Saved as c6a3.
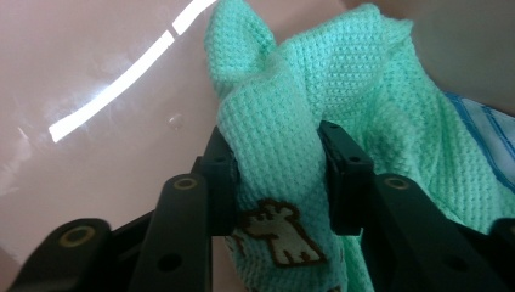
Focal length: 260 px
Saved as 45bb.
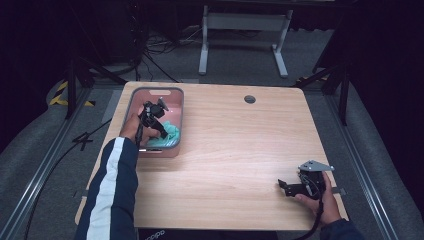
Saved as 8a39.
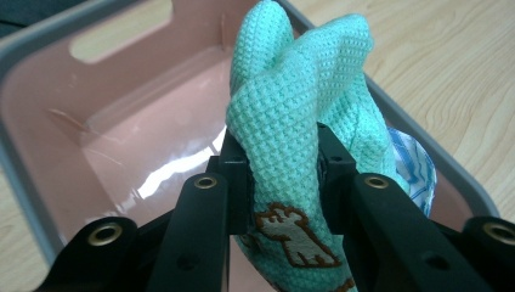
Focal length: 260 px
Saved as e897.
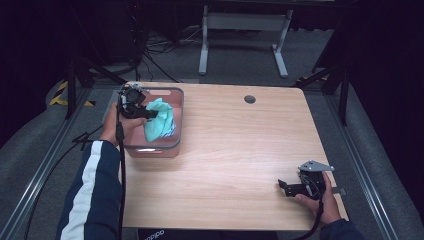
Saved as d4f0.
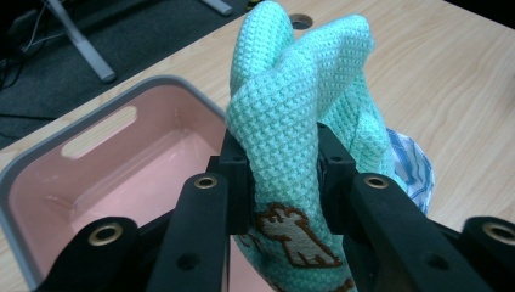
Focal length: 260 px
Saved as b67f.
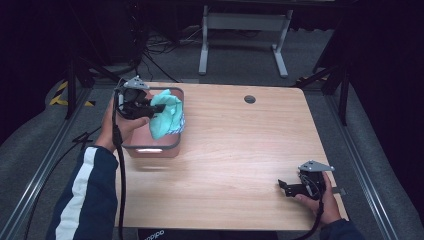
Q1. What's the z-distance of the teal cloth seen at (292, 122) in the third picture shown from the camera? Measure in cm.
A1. Somewhere near 7.9 cm.

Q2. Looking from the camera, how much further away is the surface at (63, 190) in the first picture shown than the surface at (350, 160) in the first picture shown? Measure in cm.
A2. 4.4 cm behind.

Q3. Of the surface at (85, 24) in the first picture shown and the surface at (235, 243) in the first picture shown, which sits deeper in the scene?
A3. The surface at (85, 24) in the first picture shown is deeper.

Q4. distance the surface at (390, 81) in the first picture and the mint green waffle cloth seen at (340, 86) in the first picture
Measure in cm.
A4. Straight line: 3.9 cm.

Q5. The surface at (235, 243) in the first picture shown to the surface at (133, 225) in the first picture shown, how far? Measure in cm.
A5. Close to 3.6 cm.

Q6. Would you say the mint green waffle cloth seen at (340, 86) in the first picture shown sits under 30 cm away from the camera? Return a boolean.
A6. True

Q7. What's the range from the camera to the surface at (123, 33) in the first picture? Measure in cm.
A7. It's 12.3 cm away.

